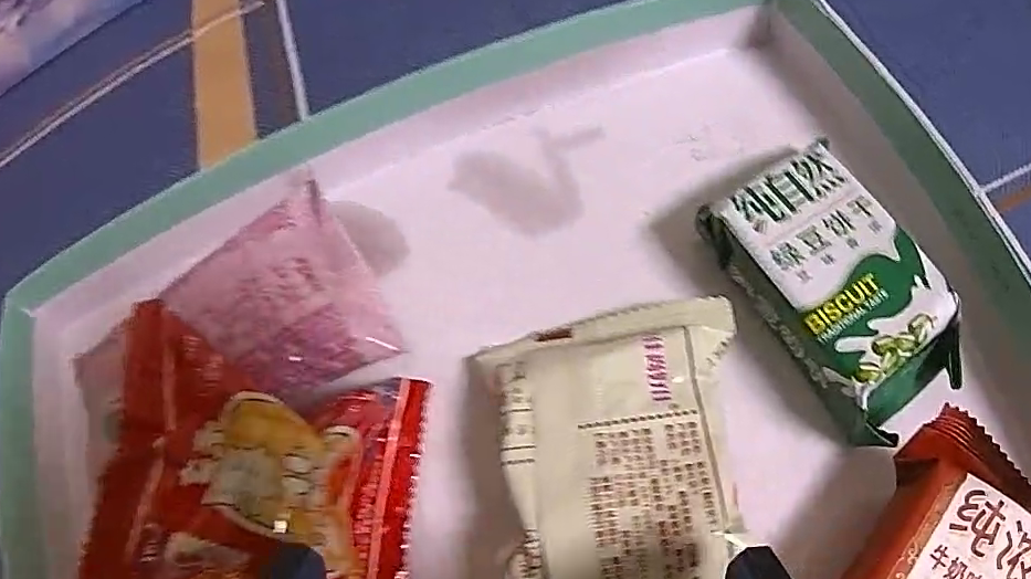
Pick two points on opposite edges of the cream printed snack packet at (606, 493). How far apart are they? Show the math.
Physical size ~ 4.7 cm
Edges: (511, 501), (731, 484)
Size in pixels = sqrt((731 - 511)**2 + (501 - 484)**2) = 221 px
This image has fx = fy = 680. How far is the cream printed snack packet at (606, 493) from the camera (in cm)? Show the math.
Distance from the camera = focal length * physical size / size in pixels = 680 * 4.7 / 221 = 14.5 cm
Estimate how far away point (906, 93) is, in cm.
19.6
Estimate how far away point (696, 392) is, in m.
0.144
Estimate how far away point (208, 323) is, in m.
0.158
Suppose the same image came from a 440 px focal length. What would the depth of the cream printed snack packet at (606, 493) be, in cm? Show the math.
Distance from the camera = focal length * physical size / size in pixels = 440 * 4.7 / 221 = 9.4 cm
